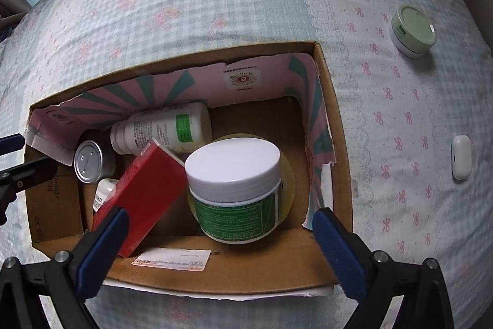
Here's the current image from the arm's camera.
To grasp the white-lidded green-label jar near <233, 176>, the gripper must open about 2.5 in.
